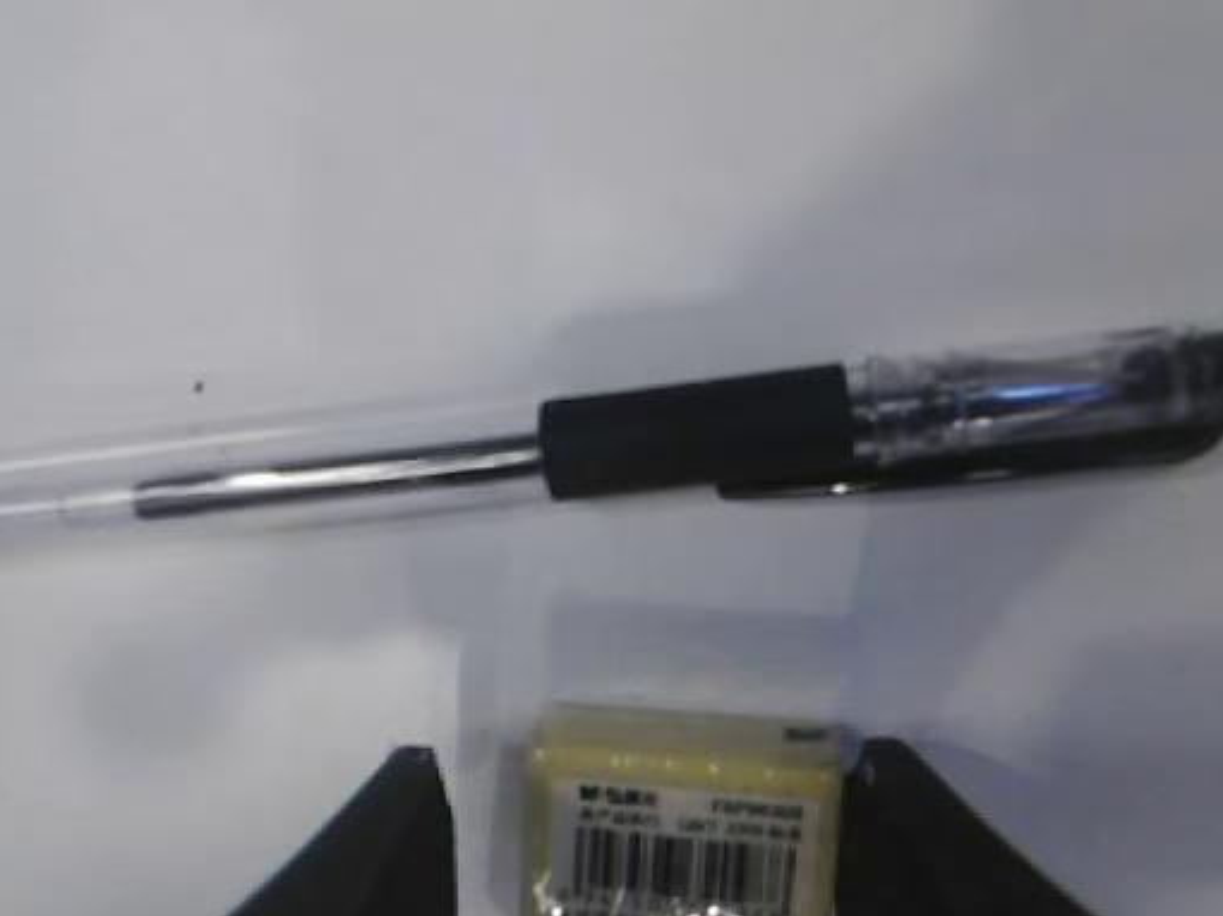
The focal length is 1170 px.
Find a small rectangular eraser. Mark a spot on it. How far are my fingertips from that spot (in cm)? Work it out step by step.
Where the fingertips would meet: at (639, 776), depth ≈ 12.1 cm
Small rectangular eraser: at (682, 828), depth ≈ 11.7 cm
Forward = object depth − fingertip depth = 11.7 − 12.1 = -0.4 cm
Right of the fingertips ≈ 0.4 cm
Down from the fingertips ≈ 0.4 cm
Distance = √(forward² + right² + down²) = √((-0.4)² + 0.4² + 0.4²) = 0.7 cm
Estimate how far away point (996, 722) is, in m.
0.125
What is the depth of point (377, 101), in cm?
11.6
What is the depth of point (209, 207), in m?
0.119
